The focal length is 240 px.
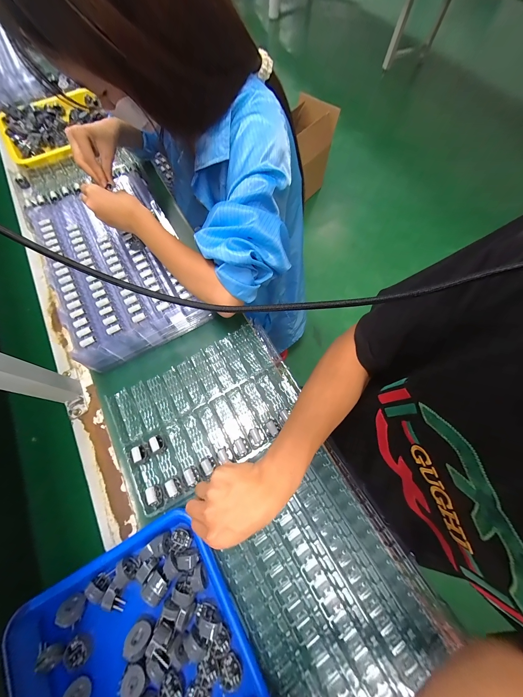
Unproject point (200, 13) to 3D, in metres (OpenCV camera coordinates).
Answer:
(-0.067, -0.368, 0.263)

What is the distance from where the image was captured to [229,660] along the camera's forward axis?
28.7cm

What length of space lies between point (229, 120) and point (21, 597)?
99.8 centimetres

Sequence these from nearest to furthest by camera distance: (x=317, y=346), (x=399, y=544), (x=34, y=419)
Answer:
(x=399, y=544) < (x=34, y=419) < (x=317, y=346)

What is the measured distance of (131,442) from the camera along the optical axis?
0.380 metres

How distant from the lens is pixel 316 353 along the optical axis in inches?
48.76

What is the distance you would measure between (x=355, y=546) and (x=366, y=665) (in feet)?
0.389

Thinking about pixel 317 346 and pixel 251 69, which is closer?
pixel 251 69

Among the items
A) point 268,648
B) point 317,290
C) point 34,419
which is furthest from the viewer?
point 317,290

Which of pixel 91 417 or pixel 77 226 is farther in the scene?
pixel 77 226

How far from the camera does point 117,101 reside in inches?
12.20

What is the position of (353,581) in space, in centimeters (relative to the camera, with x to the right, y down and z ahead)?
(12.2, 30.8, 31.7)

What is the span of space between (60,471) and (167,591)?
0.254 meters

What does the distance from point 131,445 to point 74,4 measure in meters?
0.490

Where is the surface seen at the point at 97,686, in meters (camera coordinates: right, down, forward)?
(-0.194, 0.400, 0.283)

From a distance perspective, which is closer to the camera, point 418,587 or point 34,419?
point 418,587

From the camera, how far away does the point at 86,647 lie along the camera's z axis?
29.3cm

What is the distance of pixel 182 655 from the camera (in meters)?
0.276

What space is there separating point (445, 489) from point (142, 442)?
0.396 m

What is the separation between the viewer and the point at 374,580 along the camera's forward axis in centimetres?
31.7

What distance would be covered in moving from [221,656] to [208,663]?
0.015 m

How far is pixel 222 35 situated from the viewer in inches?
11.60

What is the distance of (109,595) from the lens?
0.301 m
